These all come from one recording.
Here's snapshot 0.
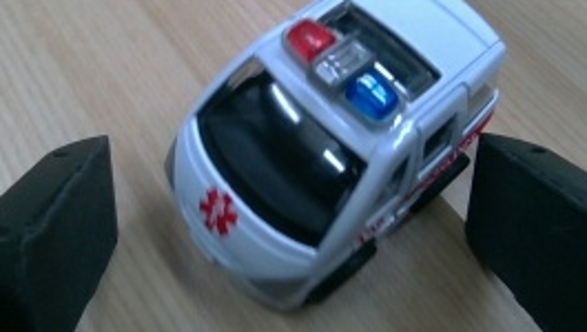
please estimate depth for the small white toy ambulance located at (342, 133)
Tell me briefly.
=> 3.3 inches or so.
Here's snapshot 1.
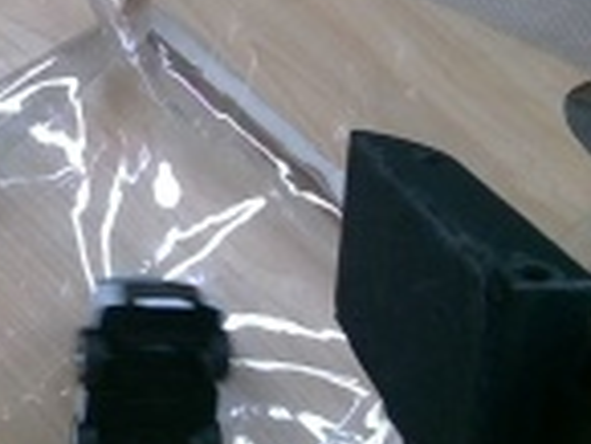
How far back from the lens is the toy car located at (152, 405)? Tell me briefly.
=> 9.6 inches, roughly.
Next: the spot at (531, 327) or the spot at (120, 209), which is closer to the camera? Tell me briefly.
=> The spot at (531, 327) sits closer.
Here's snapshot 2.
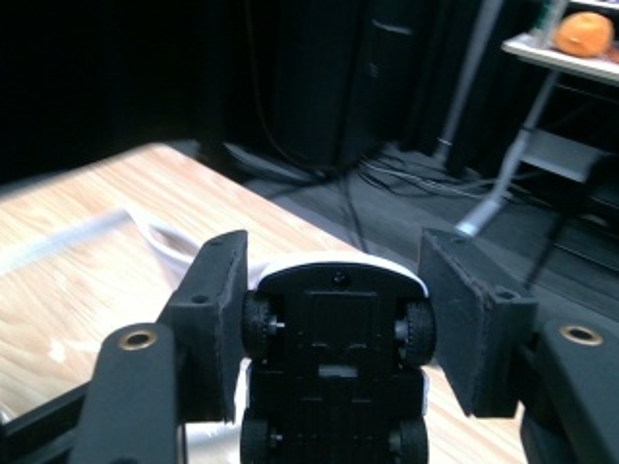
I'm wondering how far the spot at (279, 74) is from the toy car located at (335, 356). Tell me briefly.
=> Roughly 61.2 inches in a straight line.
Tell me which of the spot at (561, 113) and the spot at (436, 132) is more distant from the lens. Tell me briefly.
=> Looks like the spot at (436, 132).
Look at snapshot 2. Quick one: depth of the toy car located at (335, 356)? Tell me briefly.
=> 3.5 inches, roughly.
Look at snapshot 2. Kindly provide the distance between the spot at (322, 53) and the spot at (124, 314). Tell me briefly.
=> Just about 49.4 inches.
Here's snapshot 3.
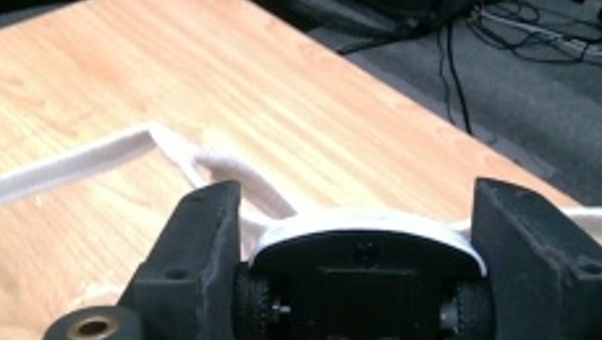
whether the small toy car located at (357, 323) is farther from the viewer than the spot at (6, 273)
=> No.
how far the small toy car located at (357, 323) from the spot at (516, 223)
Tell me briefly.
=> Roughly 1.1 inches in a straight line.
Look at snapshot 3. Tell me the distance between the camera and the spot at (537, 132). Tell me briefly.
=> Roughly 56.9 inches from the viewpoint.
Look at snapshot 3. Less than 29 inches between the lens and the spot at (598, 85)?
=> No.
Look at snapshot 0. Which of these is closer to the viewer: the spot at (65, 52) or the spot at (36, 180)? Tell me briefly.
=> Going with the spot at (36, 180).
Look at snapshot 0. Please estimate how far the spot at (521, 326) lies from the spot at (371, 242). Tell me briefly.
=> About 1.4 inches, straight-line.
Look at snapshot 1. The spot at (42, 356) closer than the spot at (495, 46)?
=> Yes.
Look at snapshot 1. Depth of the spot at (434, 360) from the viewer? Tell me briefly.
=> 3.3 inches or so.
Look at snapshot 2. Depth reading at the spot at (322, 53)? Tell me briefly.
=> 56.7 inches, roughly.
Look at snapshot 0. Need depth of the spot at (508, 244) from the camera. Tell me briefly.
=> 3.3 inches or so.
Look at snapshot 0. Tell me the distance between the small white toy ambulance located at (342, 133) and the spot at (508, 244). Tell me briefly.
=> Just about 1.3 inches.
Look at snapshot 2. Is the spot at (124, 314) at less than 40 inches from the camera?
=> Yes.
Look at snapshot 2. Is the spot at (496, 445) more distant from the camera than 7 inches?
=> Yes.
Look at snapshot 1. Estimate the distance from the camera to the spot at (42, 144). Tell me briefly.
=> Somewhere near 12.3 inches.
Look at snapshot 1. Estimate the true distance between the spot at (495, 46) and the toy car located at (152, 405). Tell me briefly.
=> It comes to 9.1 inches.
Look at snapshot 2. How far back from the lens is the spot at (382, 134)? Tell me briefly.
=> The spot at (382, 134) sits about 77.2 inches away.
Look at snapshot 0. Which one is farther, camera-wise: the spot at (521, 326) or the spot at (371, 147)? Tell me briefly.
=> The spot at (521, 326).
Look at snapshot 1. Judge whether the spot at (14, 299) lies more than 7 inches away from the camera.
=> Yes.
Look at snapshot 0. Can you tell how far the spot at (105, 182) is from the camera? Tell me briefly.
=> It's 3.2 inches away.
